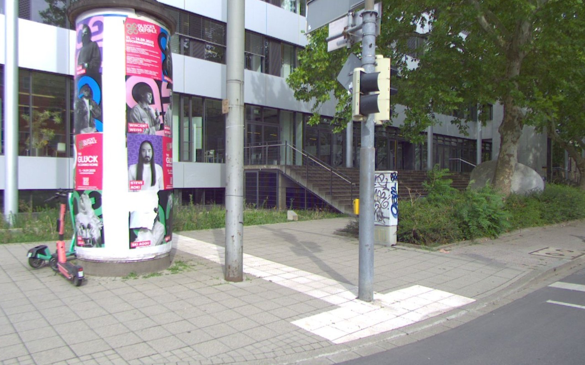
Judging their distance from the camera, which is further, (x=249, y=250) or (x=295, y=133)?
(x=295, y=133)

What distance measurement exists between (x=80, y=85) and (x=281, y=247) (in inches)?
186

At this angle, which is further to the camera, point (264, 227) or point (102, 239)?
point (264, 227)

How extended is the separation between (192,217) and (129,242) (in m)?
7.04

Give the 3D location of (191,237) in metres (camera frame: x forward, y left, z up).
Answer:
(9.31, 2.32, -1.22)

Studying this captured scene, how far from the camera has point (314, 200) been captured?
25354 millimetres

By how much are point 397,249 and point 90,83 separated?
6527 mm

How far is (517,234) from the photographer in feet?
37.8

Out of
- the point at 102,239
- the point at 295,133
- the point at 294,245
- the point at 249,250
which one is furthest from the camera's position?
the point at 295,133

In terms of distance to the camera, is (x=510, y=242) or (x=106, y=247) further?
(x=510, y=242)

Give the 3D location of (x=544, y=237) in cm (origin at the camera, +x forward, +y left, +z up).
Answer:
(1111, -646, -138)

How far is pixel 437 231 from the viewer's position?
31.1 feet

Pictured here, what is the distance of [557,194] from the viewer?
14637mm

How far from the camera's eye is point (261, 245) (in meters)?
8.68

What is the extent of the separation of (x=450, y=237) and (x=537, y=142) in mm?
33932

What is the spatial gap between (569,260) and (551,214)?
676cm

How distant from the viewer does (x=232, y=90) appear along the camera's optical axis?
5956mm

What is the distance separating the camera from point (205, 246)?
8437 millimetres

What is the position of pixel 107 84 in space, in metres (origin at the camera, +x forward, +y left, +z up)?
(5.89, 2.70, 1.38)

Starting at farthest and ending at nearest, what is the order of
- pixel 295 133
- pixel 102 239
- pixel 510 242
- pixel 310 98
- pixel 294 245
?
pixel 295 133 > pixel 310 98 > pixel 510 242 > pixel 294 245 > pixel 102 239

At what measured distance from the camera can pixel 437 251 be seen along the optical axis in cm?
860

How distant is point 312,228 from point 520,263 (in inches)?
201

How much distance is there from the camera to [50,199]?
5.64 m
